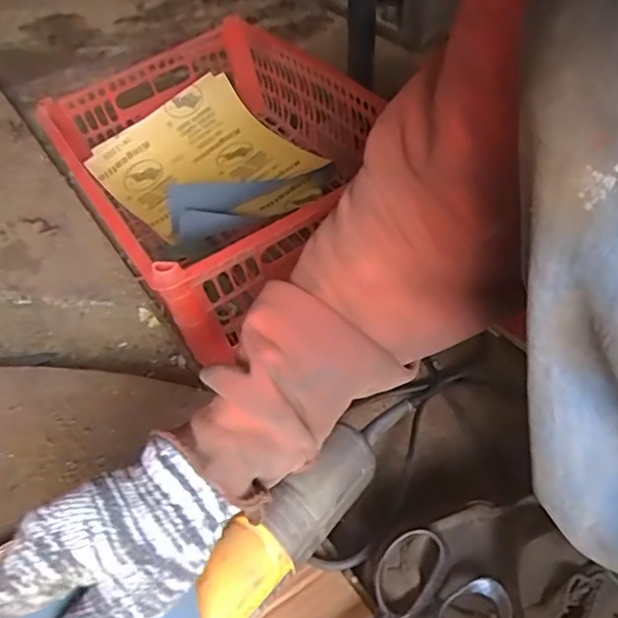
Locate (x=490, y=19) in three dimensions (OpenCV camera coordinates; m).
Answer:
(0.077, -0.123, 0.243)

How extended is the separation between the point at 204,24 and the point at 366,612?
1508 mm

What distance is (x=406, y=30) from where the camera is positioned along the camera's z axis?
1273 millimetres

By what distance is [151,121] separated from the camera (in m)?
0.83

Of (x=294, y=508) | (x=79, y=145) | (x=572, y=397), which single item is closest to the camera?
(x=572, y=397)

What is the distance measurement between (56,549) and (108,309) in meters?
0.42

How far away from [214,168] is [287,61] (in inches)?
6.98

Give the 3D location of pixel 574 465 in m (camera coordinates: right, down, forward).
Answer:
(0.136, 0.080, 0.296)

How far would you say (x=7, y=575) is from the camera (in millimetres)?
278

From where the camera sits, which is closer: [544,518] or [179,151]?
[544,518]

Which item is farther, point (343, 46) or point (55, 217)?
point (343, 46)

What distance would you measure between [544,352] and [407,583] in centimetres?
23.8

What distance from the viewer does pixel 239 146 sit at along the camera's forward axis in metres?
0.84

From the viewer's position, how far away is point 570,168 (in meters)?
0.18

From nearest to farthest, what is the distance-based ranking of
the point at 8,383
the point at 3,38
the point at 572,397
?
the point at 572,397 → the point at 8,383 → the point at 3,38

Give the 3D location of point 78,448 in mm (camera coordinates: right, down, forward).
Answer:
(-205, 123, 528)

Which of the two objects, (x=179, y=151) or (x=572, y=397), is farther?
(x=179, y=151)

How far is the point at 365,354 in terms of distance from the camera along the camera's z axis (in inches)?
13.16

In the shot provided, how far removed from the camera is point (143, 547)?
29.2cm

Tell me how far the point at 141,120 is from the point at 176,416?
47.3 cm

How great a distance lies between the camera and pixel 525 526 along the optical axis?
0.43 metres

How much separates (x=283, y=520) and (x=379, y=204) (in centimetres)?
22.0

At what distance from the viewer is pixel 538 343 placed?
24.2cm
